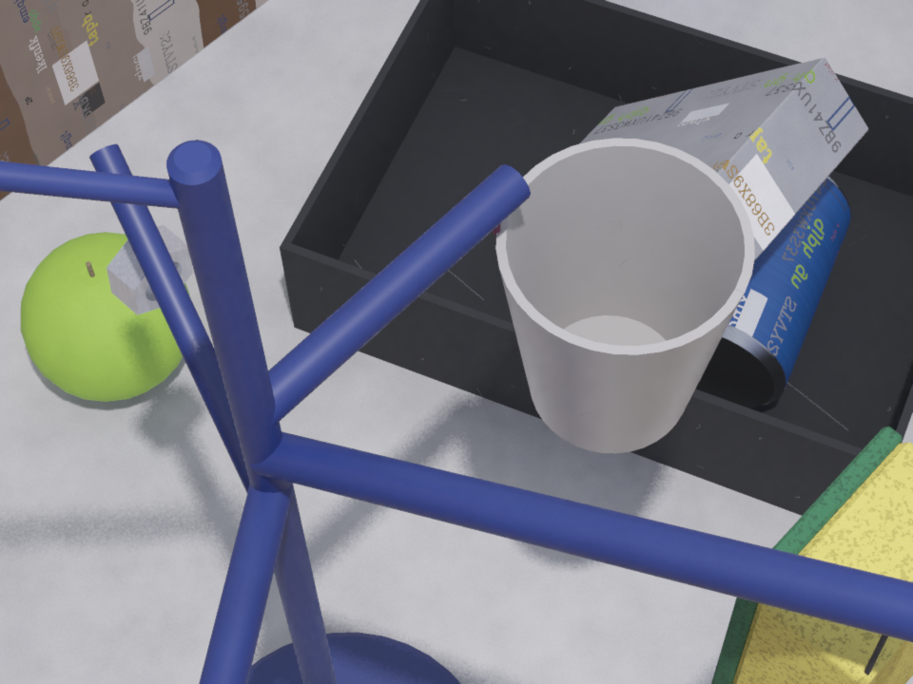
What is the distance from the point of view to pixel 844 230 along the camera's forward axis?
0.910 metres

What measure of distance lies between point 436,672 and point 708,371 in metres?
0.192

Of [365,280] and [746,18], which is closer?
[365,280]

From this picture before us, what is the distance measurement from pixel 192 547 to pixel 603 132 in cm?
28.7

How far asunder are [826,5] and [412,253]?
57.6cm

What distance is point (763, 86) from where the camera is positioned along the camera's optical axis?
0.840 metres

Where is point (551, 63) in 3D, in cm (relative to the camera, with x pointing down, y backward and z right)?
(-15.1, -100.6, 5.1)

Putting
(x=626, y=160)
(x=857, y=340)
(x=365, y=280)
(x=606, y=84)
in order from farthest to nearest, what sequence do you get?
(x=606, y=84), (x=857, y=340), (x=365, y=280), (x=626, y=160)

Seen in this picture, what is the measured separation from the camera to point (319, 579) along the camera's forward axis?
875 mm

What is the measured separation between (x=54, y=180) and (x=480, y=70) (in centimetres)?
62.9

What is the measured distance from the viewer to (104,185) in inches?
16.34

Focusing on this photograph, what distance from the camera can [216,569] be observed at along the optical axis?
87.8 cm

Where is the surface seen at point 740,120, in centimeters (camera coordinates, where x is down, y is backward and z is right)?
(-9.8, -82.3, 12.6)

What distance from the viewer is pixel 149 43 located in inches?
55.77

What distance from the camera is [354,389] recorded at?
925mm

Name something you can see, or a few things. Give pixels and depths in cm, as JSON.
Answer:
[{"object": "cup", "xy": [622, 283], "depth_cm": 63.4}]

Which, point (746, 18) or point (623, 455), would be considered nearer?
point (623, 455)

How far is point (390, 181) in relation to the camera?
0.984 m
